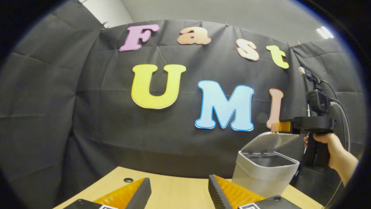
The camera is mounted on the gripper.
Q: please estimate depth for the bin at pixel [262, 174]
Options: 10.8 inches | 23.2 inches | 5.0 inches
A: 10.8 inches
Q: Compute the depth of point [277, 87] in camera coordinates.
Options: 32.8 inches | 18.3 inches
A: 32.8 inches
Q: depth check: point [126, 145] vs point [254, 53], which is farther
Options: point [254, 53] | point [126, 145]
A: point [254, 53]
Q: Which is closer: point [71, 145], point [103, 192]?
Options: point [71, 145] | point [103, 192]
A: point [103, 192]
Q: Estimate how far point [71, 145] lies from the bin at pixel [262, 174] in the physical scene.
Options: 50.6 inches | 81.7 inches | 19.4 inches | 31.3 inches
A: 50.6 inches
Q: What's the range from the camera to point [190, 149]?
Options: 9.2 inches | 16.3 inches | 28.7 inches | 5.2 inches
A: 28.7 inches
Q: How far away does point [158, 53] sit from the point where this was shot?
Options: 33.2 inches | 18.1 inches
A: 33.2 inches
